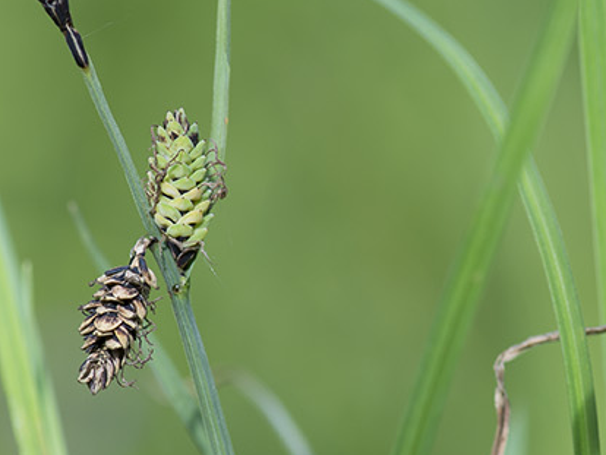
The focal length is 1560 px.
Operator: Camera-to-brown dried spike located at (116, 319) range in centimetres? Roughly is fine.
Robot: 12 cm or so.
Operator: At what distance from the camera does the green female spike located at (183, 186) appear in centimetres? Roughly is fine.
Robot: It's about 11 cm away.
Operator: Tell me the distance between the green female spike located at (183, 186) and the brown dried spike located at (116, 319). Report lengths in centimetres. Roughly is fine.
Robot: It comes to 1 cm.
